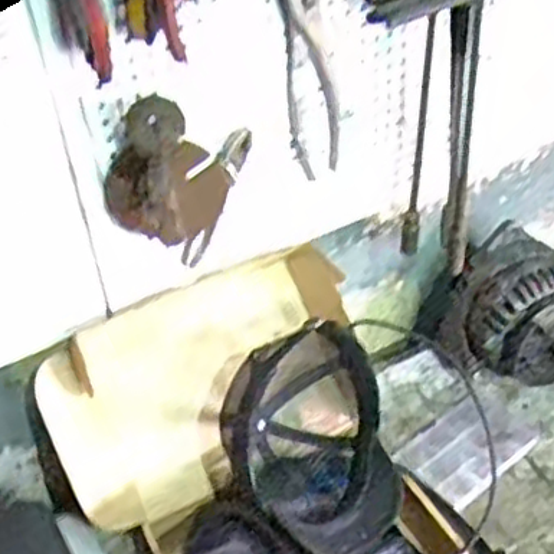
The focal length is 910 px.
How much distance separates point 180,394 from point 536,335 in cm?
40.9

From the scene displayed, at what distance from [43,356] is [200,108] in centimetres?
30.8

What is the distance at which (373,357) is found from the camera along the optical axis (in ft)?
3.808

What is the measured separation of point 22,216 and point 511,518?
608mm

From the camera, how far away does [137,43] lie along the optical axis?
75.3cm

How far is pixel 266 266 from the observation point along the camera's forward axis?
1003 millimetres

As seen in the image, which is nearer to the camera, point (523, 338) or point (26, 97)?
point (26, 97)

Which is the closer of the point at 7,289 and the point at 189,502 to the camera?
the point at 7,289

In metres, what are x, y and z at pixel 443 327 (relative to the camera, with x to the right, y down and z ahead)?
(0.209, 0.063, 1.127)

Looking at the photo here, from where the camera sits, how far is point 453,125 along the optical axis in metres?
0.953

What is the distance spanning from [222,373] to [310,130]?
27.4cm

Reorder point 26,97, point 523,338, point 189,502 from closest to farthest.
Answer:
point 26,97 → point 189,502 → point 523,338

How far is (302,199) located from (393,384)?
1.065 ft

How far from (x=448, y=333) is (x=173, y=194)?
1.505 ft

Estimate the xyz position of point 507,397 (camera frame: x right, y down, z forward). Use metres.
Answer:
(0.284, 0.149, 1.101)

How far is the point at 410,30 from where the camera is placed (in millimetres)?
871

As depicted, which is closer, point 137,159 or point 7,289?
point 137,159

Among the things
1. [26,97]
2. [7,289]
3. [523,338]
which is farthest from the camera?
[523,338]

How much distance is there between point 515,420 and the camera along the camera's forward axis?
1.095m

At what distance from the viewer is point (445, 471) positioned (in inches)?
40.48

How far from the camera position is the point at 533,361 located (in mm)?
1038

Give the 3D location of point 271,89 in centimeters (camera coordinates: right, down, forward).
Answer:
(-0.5, -17.2, 85.2)

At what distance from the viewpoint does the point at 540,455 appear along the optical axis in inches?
40.83
